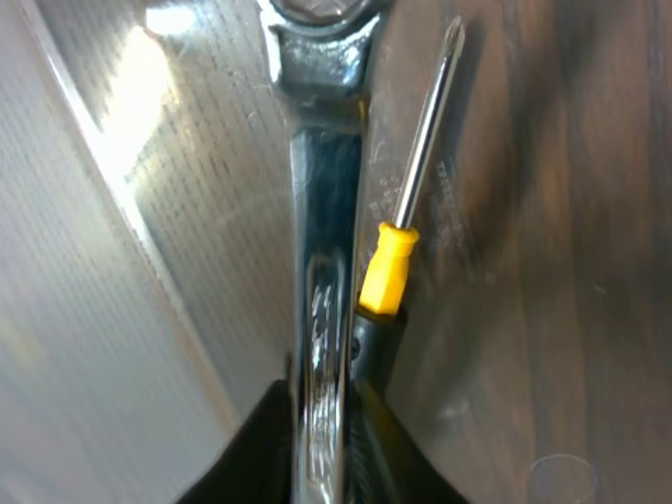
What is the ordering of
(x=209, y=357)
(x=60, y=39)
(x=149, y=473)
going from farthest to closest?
(x=149, y=473)
(x=209, y=357)
(x=60, y=39)

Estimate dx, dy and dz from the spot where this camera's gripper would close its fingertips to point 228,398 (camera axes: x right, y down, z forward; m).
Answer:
(-0.036, 0.020, 0.073)

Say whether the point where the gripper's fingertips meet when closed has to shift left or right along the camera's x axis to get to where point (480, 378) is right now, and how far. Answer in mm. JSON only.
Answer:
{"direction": "right", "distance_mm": 49}

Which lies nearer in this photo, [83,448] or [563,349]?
[563,349]

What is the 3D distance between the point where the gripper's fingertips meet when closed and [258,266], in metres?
0.061

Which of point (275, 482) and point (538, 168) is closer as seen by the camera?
point (275, 482)

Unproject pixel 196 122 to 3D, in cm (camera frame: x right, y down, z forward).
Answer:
(-4.0, -3.8, 13.0)

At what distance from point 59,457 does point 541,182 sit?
0.741 ft

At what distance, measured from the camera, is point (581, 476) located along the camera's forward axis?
152mm

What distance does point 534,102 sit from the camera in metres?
0.112

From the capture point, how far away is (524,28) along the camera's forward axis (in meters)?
0.107

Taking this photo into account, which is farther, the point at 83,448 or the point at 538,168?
the point at 83,448

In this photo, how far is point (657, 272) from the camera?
0.123 metres

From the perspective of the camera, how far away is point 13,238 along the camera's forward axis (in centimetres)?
15.9

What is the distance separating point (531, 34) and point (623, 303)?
0.249 ft

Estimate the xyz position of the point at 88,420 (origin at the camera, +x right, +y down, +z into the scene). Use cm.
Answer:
(-10.5, 7.1, 18.7)

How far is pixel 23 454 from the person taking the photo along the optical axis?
205 mm

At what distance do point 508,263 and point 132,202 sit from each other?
0.117 meters

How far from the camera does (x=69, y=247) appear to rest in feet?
0.510

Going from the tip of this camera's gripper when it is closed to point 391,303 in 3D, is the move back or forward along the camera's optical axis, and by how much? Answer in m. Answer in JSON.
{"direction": "forward", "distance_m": 0.030}

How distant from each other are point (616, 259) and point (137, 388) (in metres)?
0.169

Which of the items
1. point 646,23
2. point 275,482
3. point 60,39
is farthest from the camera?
point 60,39

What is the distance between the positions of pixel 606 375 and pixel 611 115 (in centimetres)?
7.5

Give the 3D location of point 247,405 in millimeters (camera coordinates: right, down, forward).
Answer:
(-33, 57, 167)

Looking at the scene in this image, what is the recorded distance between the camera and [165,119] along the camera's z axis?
13.1 cm

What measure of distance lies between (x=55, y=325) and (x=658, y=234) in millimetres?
201

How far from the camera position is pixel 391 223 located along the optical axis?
130mm
